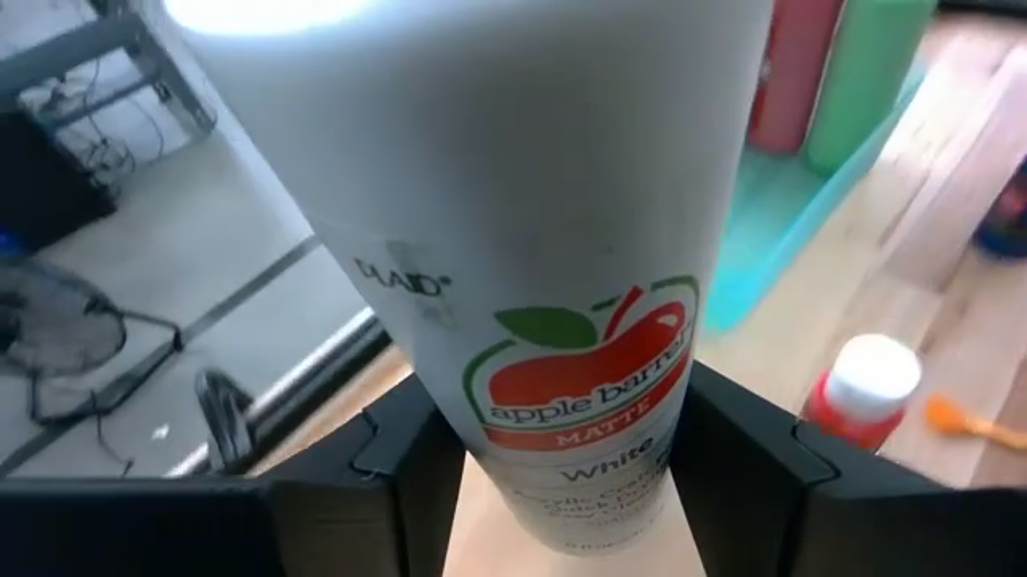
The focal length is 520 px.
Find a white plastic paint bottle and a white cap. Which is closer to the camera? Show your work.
White plastic paint bottle: pixel (498, 138), depth: about 3.3 cm
White cap: pixel (875, 371), depth: about 19.7 cm
Compare the depths: 3.3 < 19.7
Closer: white plastic paint bottle
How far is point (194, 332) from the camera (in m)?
1.66
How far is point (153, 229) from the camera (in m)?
2.10
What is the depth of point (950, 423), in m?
0.27
